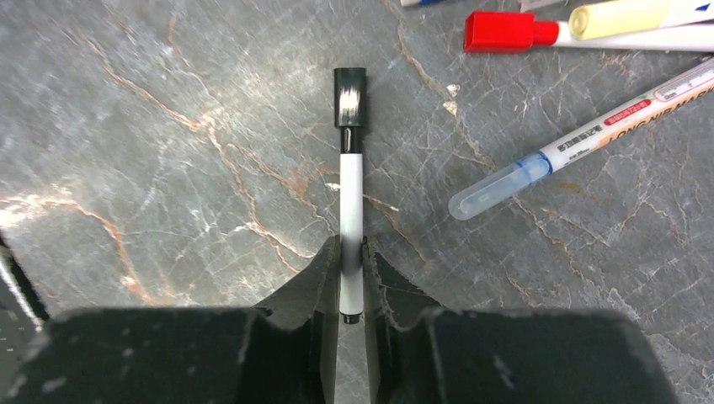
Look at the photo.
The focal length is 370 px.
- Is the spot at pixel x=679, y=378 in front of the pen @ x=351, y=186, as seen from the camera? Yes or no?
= No
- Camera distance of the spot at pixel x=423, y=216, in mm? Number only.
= 161
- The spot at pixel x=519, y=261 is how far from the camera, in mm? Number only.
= 164
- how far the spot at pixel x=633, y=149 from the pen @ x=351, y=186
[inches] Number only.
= 4.8
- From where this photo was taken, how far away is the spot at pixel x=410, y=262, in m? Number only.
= 0.164
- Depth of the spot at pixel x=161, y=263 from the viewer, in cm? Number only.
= 16.7
